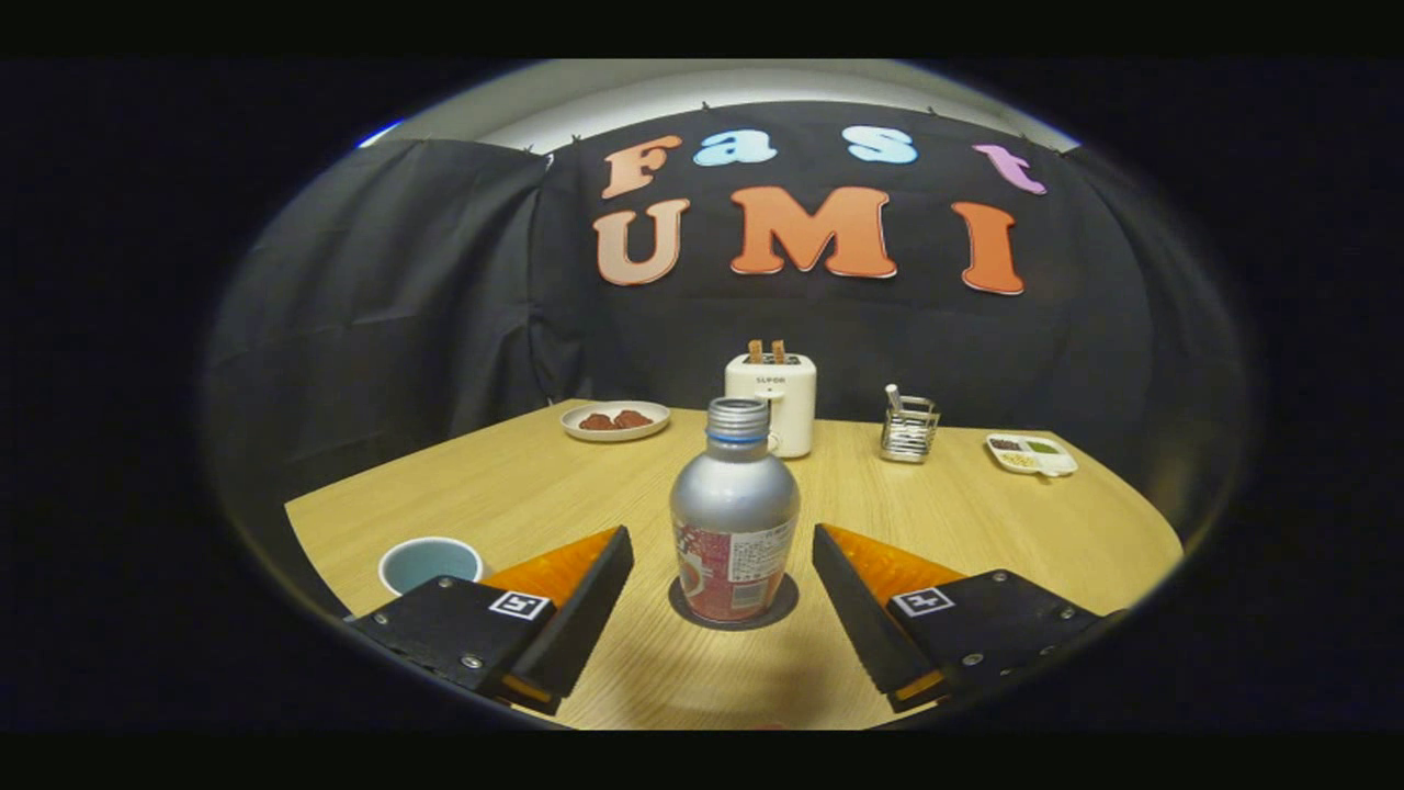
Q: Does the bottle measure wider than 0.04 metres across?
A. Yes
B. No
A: A. Yes
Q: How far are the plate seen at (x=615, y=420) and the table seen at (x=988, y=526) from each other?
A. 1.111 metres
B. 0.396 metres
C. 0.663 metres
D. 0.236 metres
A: C. 0.663 metres
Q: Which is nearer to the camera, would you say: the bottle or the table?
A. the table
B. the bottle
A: B. the bottle
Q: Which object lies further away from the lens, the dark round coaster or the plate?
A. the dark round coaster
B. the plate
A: B. the plate
